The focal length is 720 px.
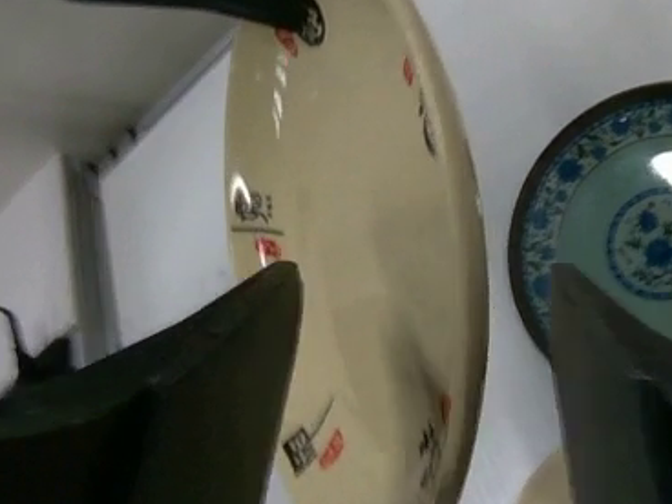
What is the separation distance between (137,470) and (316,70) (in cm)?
14.1

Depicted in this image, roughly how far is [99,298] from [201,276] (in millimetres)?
129

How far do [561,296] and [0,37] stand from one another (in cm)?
61.1

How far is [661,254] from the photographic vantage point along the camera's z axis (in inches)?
12.33

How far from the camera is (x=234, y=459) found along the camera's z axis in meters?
0.110

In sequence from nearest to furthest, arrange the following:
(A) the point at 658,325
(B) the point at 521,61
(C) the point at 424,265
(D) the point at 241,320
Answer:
(D) the point at 241,320, (C) the point at 424,265, (A) the point at 658,325, (B) the point at 521,61

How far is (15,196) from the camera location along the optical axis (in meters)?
0.764

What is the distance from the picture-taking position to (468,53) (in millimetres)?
424

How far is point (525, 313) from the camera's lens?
34.4 centimetres

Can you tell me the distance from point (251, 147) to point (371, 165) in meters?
0.058

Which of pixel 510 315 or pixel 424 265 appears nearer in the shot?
pixel 424 265

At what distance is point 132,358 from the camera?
9.9 centimetres

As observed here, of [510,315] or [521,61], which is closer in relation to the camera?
[510,315]

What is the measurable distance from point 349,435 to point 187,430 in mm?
113

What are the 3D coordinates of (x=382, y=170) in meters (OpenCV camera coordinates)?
(0.012, -0.021, 0.182)

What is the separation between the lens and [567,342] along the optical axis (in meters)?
0.120

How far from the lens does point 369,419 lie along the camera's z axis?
0.193 metres

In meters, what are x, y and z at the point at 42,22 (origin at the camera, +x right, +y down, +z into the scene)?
(-0.238, -0.189, 0.612)

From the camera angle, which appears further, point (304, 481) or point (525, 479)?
point (525, 479)

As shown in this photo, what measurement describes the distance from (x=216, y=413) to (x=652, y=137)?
290 millimetres

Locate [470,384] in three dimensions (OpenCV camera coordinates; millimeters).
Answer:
(23, 23, 124)

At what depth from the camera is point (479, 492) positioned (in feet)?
1.158

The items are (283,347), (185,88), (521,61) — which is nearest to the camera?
(283,347)
